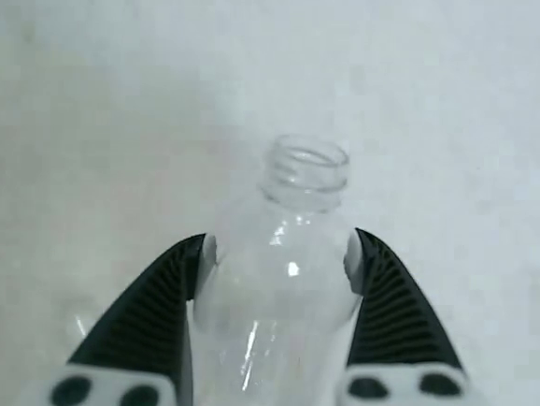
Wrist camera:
Please estimate how far pixel (57, 213) lies from pixel (16, 150). Report lengths in cm. Just the number.
3.4
Pixel (433, 212) or pixel (108, 296): which one is farther away from the camera?
pixel (108, 296)
Give me the range from the camera to pixel (432, 279). Report lengths in cm. Just the number.
17.9
I want to know how far pixel (16, 150) is from the camera. Report lengths in cm. Just the number.
19.8
In this picture, how far from the camera is pixel (534, 356) in cm? Just the number.
18.8
What distance is pixel (57, 213) from the camera at in cm? Just the number.
20.7
